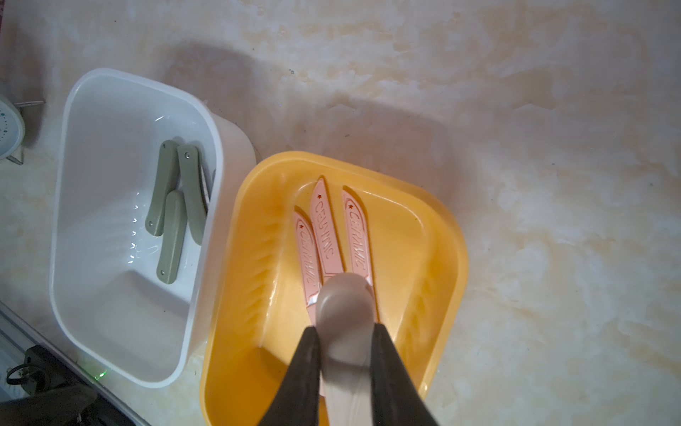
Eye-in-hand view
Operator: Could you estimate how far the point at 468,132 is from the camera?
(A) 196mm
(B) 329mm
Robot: A
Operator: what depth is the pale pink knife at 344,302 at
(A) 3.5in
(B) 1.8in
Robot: A
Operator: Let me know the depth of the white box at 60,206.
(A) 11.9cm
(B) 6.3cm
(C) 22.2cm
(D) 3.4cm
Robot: C
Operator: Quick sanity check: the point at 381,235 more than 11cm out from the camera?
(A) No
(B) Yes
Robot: B
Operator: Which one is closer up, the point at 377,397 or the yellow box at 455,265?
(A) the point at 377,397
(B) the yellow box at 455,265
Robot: A
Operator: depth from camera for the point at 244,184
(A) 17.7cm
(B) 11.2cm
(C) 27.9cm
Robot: A
